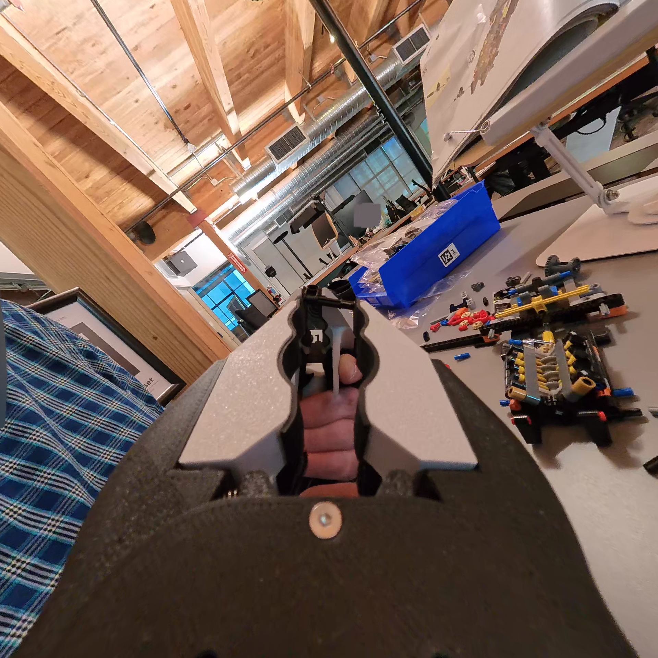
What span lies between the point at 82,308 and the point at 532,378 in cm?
78.4

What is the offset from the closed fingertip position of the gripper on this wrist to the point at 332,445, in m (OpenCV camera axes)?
(0.002, 0.099, 0.047)

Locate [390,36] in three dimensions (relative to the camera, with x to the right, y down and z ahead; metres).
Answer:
(1.077, -5.092, 4.806)

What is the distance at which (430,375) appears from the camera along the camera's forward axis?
0.285 feet

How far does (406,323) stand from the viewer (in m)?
0.464

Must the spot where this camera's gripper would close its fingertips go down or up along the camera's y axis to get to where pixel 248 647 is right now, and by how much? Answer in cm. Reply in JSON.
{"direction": "down", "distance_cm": 5.7}

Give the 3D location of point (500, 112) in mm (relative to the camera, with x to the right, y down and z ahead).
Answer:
(177, -223, 285)

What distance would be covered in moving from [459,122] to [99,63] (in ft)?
11.960

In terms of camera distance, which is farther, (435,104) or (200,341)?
(200,341)

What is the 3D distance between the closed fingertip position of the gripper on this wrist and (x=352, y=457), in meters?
0.122

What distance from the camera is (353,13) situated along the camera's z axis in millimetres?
3946

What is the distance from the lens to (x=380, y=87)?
1034 mm

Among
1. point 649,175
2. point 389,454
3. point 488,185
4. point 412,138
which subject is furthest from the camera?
point 488,185

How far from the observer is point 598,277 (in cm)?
26.7

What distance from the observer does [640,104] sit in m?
2.665

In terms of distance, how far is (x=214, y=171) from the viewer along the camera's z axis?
4668 mm

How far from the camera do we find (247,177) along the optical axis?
441.6cm

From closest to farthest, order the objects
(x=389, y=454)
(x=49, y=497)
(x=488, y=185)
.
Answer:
(x=389, y=454), (x=49, y=497), (x=488, y=185)

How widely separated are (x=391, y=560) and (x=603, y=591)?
0.482 feet

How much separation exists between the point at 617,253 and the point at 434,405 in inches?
13.18

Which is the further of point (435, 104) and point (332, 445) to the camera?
point (435, 104)

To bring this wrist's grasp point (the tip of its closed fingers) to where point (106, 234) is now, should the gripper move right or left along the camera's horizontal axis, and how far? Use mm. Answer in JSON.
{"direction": "left", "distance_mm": 557}

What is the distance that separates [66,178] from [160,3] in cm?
299.7

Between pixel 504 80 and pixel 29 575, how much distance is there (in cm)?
52.2

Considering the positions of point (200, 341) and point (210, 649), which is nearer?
point (210, 649)

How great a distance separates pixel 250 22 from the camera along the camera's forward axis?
308.6 centimetres

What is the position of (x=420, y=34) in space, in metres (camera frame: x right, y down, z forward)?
(1.519, -4.904, 4.590)
